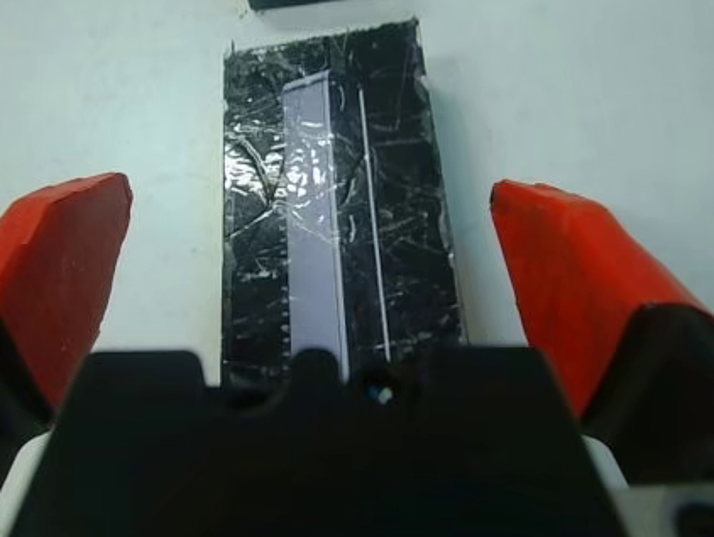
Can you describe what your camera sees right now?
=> A black rectangular object with a shiny, scuffed, wrinkled surface lies on a pale surface, with a wide lilac-grey strip and a thin light line running along it. My two red-tipped gripper fingers are on either side of the view, and a dark part of the gripper fills the bottom. Part of another dark object shows at the top edge.
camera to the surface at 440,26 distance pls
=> 16.6 centimeters
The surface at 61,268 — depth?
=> 8.7 centimeters
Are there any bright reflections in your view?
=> Yes, there are bright glints on the shiny surface of the black object.
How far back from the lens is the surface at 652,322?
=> 7.6 centimeters
